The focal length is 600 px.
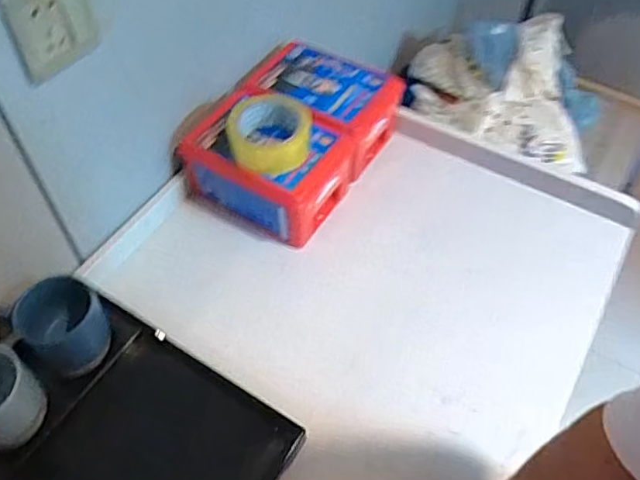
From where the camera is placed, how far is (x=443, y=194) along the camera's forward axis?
86.9cm

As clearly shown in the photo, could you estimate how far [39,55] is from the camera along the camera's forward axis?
1.796ft

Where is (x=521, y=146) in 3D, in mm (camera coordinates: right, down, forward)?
(384, -181, 1155)

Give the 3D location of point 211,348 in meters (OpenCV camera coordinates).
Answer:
(-0.127, 0.126, 0.705)

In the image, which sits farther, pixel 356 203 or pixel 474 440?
pixel 356 203

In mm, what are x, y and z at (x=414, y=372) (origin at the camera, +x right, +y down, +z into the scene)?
(109, 152, 709)

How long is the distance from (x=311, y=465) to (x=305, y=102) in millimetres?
461

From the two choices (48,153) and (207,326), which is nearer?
(48,153)

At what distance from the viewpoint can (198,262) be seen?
0.787 metres

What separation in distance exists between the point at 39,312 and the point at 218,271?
22.5cm

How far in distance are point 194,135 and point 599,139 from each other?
1121mm

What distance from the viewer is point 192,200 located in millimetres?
830

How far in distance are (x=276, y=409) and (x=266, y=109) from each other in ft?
1.241

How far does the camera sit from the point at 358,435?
65.0cm

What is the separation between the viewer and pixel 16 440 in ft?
2.021

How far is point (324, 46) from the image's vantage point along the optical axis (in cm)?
199.8

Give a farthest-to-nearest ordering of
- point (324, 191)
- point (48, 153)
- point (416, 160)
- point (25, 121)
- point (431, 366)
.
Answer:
point (416, 160) → point (324, 191) → point (431, 366) → point (48, 153) → point (25, 121)

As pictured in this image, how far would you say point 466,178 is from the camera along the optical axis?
2.902 feet

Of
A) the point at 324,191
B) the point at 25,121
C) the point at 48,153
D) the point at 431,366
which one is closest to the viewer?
the point at 25,121

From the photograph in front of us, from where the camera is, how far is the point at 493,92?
117.3cm

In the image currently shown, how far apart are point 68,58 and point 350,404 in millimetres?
470

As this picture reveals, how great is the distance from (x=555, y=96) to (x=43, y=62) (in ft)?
3.219
